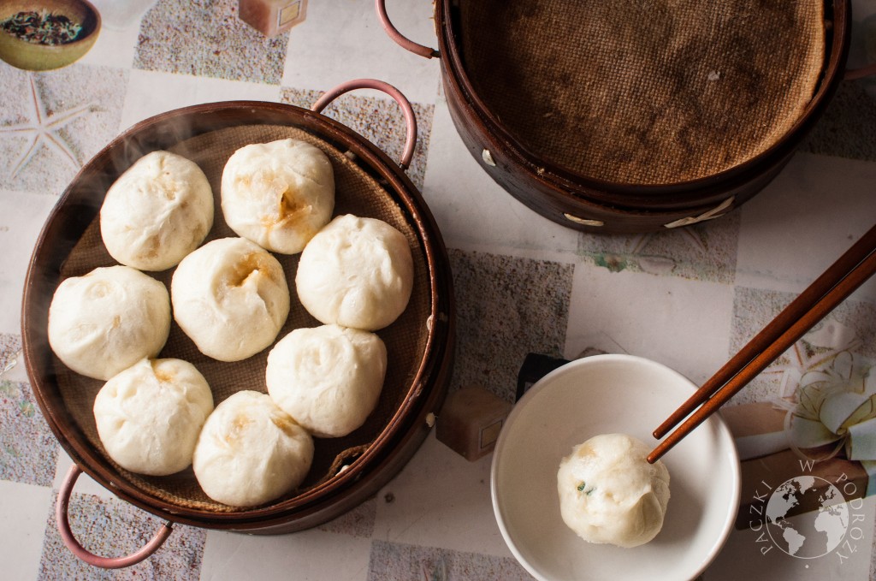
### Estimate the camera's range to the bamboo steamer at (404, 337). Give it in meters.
0.495 m.

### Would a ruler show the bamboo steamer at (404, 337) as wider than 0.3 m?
No.

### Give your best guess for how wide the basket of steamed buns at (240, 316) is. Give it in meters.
0.213 m.

